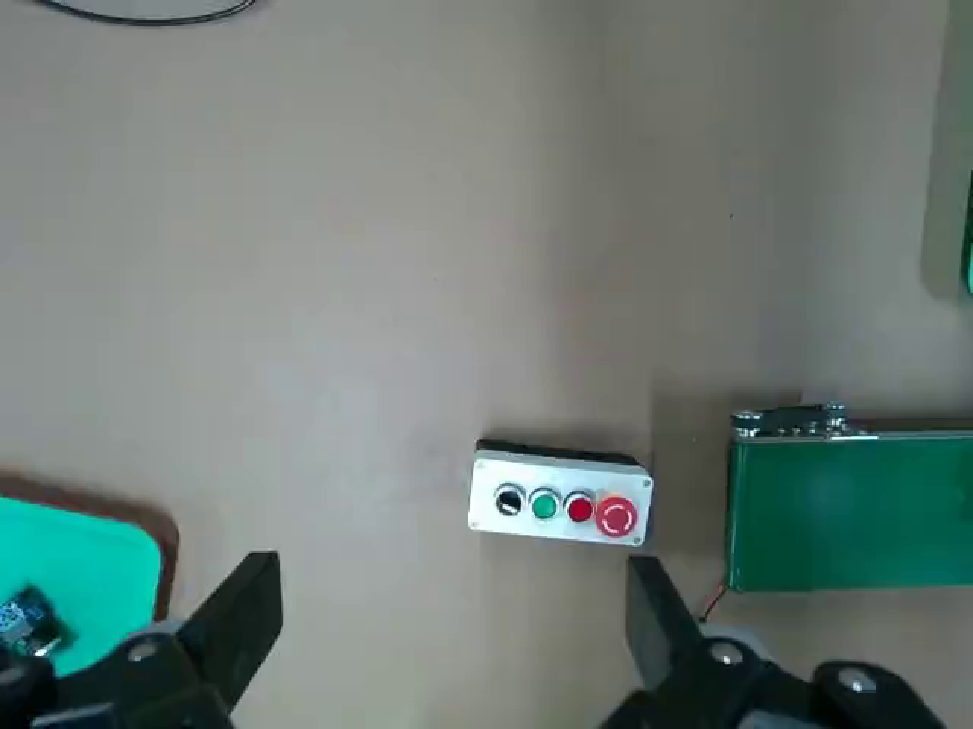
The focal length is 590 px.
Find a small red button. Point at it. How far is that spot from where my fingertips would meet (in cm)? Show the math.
Where the fingertips would meet: at (457, 564), depth ≈ 15.6 cm
Small red button: at (616, 515), depth ≈ 53.9 cm
Ahead = object depth − fingertip depth = 53.9 − 15.6 = 38.3 cm
Right of the fingertips ≈ 12.5 cm
Down from the fingertips ≈ 8.0 cm
Distance = √(ahead² + right² + down²) = √(38.3² + 12.5² + 8.0²) = 41.1 cm
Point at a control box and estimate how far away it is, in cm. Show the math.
Location: (528, 489)
Opposite edges: (472, 484), (649, 503)
Apparent span = √((649 − 472)² + (503 − 484)²) = 178 px
Actual span ≈ 16.8 cm
Depth = focal length × actual span / apparent span = 590 × 16.8 / 178 = 55.7 cm
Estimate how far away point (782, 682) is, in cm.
9.7
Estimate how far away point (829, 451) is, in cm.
55.6
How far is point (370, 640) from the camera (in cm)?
64.9
